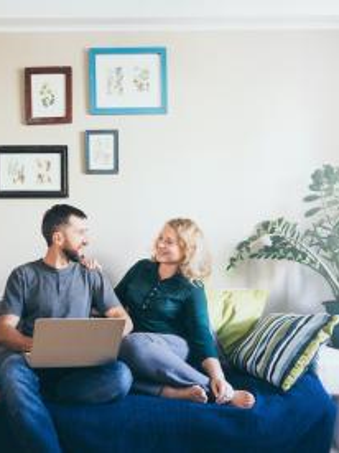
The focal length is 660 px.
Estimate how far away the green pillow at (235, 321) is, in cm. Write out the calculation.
Edges: (228, 289), (228, 352)
Real span ≈ 28.8 cm
Apparent span = 352 − 289 = 63 px
Distance = focal length × real span / apparent span = 660 × 28.8 / 63 = 301.7 cm
